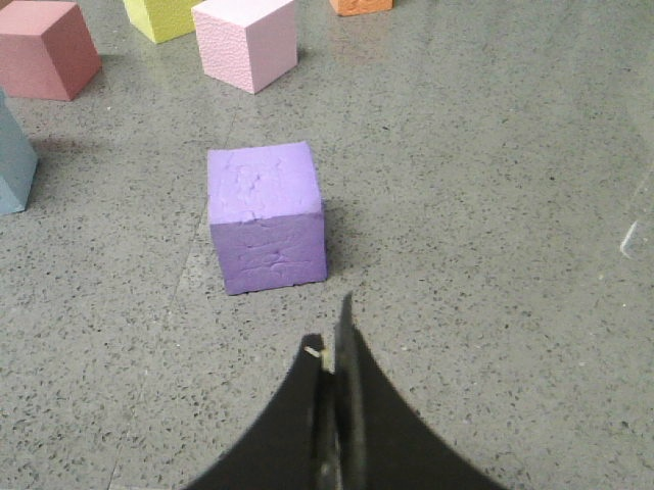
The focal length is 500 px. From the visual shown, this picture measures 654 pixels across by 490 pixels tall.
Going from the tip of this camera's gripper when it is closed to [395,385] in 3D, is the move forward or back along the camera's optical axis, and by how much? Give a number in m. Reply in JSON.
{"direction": "forward", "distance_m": 0.136}

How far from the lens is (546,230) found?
32.0 cm

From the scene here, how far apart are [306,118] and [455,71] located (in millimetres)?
148

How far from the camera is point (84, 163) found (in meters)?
0.379

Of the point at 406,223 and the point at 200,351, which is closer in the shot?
the point at 200,351

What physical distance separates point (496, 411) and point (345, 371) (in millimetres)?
178

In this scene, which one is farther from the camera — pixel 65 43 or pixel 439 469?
pixel 65 43

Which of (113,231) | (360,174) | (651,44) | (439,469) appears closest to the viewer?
(439,469)

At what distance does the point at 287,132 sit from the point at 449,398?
0.784 ft

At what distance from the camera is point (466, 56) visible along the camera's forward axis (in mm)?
471

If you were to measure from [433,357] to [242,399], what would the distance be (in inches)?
3.92

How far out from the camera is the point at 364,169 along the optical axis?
0.365 m

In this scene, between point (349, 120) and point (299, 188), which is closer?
point (299, 188)

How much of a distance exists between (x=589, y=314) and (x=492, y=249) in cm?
6.3

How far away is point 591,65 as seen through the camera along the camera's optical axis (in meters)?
0.453

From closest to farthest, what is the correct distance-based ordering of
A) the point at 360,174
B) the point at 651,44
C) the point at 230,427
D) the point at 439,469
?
the point at 439,469 < the point at 230,427 < the point at 360,174 < the point at 651,44

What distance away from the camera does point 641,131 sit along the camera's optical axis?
15.19 inches

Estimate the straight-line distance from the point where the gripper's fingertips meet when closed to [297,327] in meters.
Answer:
0.163

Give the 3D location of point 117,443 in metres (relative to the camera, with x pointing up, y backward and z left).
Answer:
(-0.098, -0.237, 0.097)

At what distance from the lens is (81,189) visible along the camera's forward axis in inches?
14.17

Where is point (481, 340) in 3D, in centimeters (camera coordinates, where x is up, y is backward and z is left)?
(-5.7, -26.8, -8.4)

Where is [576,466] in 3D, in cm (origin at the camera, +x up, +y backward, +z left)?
(-10.3, -22.5, -11.2)

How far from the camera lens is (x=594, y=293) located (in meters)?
0.286

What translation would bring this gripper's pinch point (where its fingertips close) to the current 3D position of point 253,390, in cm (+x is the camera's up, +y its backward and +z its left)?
(-4.7, -13.6, 3.8)

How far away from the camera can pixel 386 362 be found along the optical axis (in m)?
0.261

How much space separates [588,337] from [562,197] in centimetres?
10.9

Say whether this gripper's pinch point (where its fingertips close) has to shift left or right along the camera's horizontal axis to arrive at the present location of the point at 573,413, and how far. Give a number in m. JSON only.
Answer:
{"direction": "right", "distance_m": 0.115}
